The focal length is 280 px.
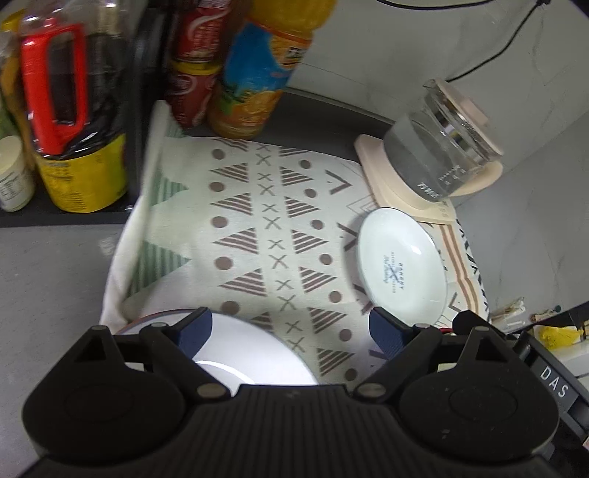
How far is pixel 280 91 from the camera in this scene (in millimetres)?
280

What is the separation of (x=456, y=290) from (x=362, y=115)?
0.343 metres

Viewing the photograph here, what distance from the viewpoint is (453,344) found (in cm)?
8.3

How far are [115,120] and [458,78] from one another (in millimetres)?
518

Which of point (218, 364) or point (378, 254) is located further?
point (378, 254)

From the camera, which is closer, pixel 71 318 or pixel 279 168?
pixel 71 318

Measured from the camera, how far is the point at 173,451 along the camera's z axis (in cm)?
3.7

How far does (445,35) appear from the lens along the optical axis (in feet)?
0.912

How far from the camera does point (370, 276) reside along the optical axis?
329 millimetres

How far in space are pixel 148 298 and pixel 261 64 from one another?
0.248m

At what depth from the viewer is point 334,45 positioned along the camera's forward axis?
30.2 centimetres

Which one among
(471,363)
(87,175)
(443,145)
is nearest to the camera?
(471,363)

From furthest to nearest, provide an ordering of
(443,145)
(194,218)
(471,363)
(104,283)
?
(443,145), (194,218), (104,283), (471,363)

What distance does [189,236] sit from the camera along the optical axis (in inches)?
9.94

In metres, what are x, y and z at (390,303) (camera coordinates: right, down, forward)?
(0.125, 0.073, 0.326)

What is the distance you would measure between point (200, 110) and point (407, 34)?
0.314m

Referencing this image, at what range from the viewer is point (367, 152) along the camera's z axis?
1.334 ft

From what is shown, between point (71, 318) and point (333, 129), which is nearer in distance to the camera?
point (71, 318)

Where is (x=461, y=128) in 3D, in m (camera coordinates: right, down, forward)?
(0.215, -0.148, 0.273)

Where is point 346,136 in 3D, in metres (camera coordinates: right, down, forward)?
(0.092, -0.181, 0.424)

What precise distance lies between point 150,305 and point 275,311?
11.7 centimetres

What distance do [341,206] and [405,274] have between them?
0.428 feet

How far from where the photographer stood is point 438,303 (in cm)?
33.6
